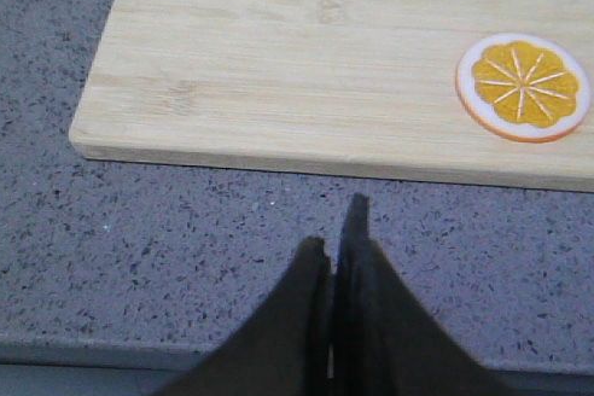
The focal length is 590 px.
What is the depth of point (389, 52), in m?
0.275
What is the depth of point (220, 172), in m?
0.260
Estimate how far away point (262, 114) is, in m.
0.256
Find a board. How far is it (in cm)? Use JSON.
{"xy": [291, 25], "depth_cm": 28.2}
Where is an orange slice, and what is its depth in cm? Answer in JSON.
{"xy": [522, 86], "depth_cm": 26.1}
